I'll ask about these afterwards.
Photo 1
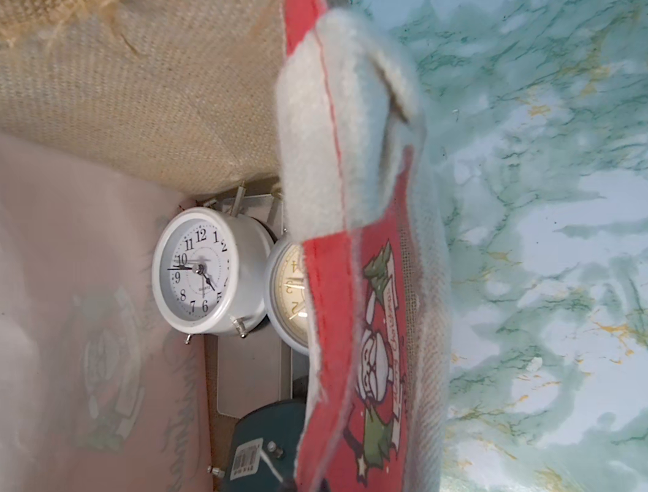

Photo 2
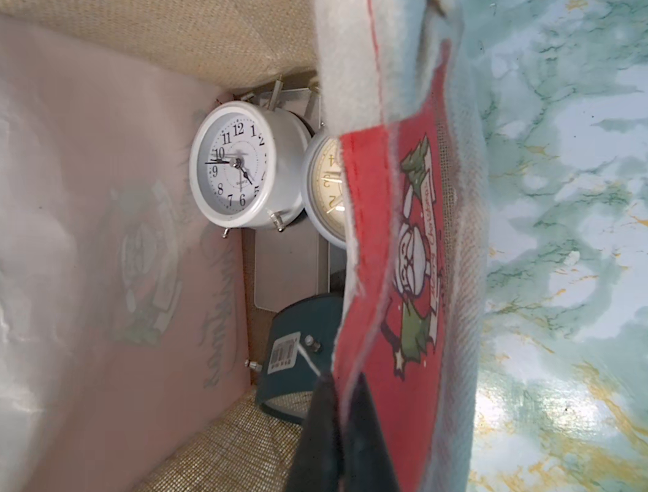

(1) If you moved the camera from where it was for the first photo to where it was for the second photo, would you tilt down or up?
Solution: down
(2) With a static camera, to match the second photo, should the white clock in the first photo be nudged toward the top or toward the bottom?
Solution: toward the top
